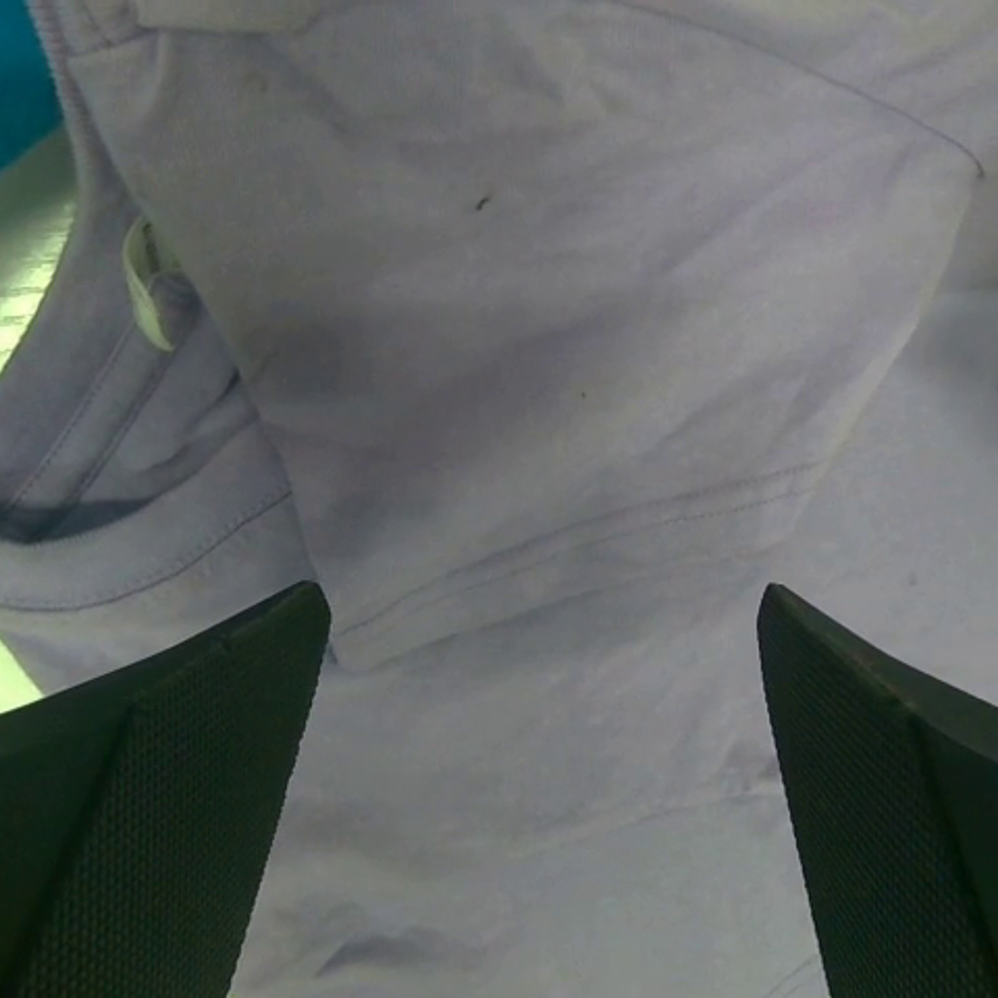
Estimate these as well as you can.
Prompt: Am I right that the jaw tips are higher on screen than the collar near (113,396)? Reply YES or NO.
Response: NO

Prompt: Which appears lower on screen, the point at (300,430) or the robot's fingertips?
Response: the robot's fingertips

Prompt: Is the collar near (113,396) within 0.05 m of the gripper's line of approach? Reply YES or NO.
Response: NO

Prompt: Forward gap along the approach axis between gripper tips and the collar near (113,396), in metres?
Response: 0.044 m

